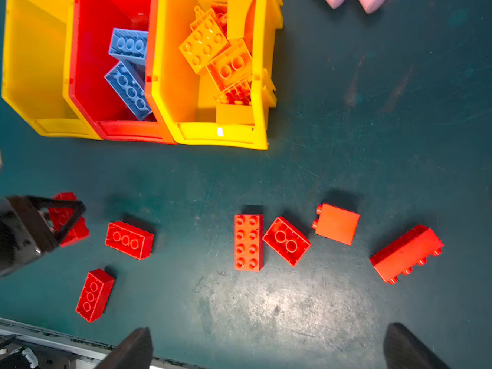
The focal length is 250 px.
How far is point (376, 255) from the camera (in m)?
0.27
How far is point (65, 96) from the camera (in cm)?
30.2
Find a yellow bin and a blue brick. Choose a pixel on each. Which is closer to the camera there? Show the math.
Yellow bin: pixel (38, 13), depth ≈ 34.9 cm
Blue brick: pixel (127, 49), depth ≈ 30.9 cm
Compare the depths: 30.9 < 34.9
Closer to the camera: blue brick
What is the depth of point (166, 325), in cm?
35.5
